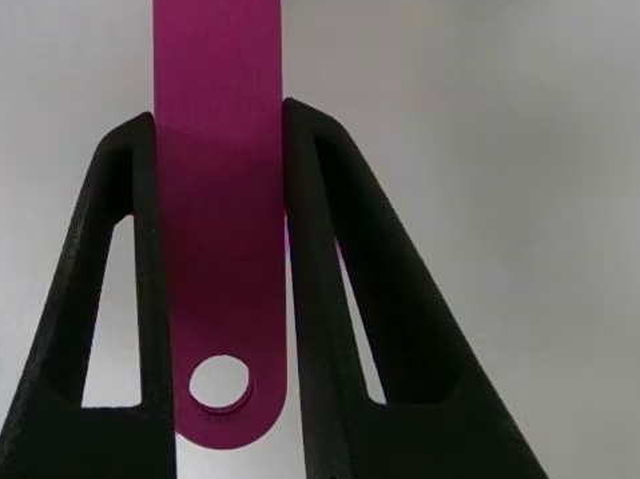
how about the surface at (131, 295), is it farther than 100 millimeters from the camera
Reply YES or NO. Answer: YES.
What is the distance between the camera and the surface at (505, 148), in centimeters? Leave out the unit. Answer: 19.3
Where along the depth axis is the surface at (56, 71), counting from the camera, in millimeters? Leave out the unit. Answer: 184
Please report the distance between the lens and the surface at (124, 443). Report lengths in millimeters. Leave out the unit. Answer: 85
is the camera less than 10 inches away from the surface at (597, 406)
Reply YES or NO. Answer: YES.
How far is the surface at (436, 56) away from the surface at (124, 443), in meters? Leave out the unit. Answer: 0.129
